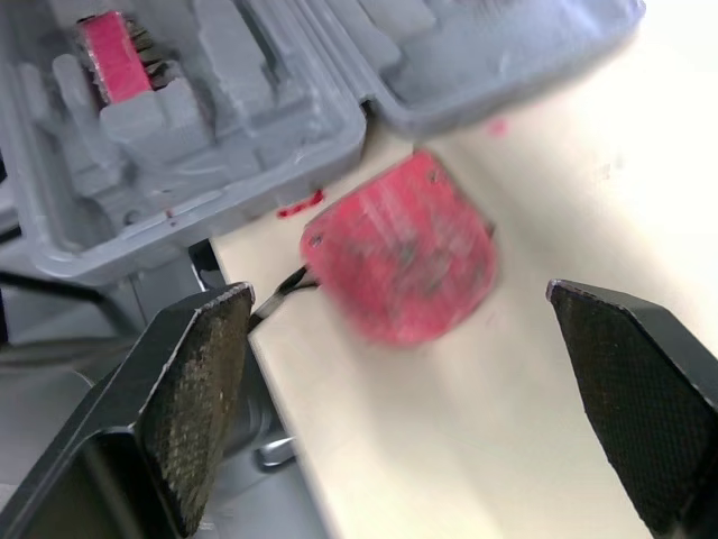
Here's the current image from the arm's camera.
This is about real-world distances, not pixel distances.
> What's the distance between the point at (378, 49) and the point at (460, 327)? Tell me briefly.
Straight line: 11.4 cm.
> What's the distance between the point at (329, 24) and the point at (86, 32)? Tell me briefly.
Straight line: 9.7 cm.
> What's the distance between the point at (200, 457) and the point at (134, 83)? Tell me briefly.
Straight line: 15.4 cm.
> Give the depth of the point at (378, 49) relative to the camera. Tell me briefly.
It's roughly 17.8 cm from the lens.
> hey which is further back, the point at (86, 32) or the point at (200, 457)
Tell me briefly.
The point at (86, 32) is further.
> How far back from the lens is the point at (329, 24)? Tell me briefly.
Approximately 18.0 cm.
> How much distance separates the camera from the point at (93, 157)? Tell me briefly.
Depth: 16.6 cm.
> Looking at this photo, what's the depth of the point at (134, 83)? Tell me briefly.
16.8 cm, roughly.
